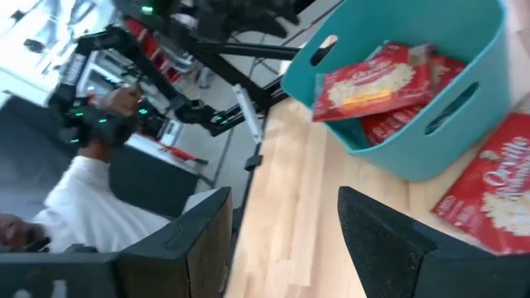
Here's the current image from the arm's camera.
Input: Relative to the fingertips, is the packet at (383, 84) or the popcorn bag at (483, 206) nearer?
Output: the popcorn bag
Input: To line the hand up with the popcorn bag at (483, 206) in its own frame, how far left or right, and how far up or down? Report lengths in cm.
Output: 19.7 cm right, 8.1 cm down
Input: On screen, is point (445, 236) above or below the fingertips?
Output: below
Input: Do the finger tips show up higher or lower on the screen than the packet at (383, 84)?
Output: lower
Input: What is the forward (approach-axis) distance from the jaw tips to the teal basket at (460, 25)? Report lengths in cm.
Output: 22.1 cm
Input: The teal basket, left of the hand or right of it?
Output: right
